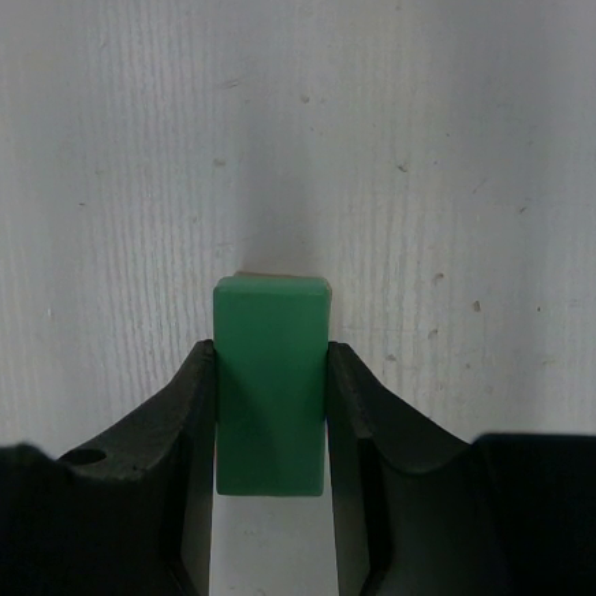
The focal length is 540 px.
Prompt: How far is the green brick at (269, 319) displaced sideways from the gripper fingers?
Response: 2 mm left

